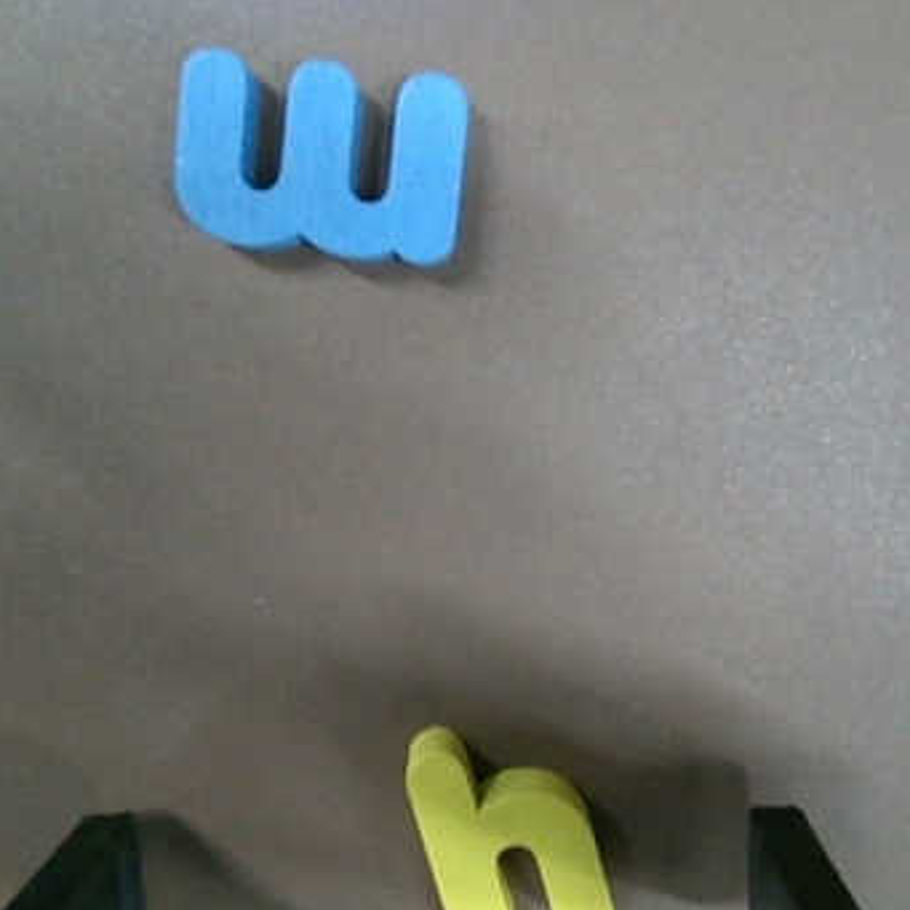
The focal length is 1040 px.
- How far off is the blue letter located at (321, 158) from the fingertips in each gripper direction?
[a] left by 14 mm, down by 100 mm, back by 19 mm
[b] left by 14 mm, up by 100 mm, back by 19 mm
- b
